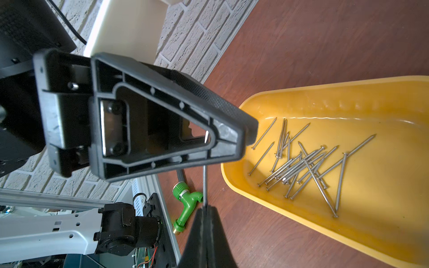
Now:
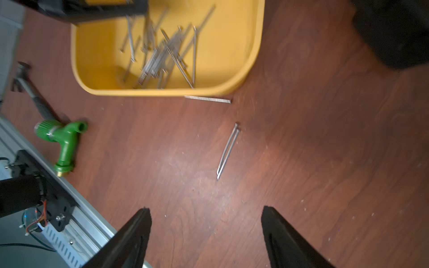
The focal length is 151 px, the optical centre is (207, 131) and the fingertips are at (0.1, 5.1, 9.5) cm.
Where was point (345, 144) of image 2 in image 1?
out of view
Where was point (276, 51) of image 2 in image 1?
out of view
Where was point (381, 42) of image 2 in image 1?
out of view
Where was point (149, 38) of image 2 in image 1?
[284, 146]
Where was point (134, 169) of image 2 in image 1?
out of view
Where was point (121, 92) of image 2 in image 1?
[254, 199]
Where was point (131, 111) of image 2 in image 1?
[250, 205]
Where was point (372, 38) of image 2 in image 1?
out of view
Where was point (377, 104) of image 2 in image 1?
out of view
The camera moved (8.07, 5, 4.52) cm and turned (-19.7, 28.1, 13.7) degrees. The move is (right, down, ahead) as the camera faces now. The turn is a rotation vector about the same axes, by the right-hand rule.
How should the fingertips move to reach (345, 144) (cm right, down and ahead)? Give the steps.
In image 1: out of view, so can't triangulate
Estimated depth ≈ 17.2 cm
Right of the camera = (x − centre x) × depth ÷ focal length = (345 − 207) × 17.2 ÷ 151 = 15.7 cm
Down from the camera = (y − centre y) × depth ÷ focal length = (144 − 131) × 17.2 ÷ 151 = 1.5 cm
Offset = (right, down, depth) − fingertips = (15.7, 1.5, 17.2) − (0.1, 5.1, 9.5) = (15.6, -3.6, 7.7) cm
Between the fingers? no
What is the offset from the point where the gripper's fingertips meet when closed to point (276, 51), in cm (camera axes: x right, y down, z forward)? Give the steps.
In image 1: out of view, so can't triangulate
Estimated depth ≈ 19.1 cm
Right of the camera ≈ 8.8 cm
Down from the camera ≈ -9.4 cm
Offset = (right, down, depth) − fingertips = (8.8, -9.4, 19.1) − (0.1, 5.1, 9.5) = (8.7, -14.5, 9.6) cm
Between the fingers? no
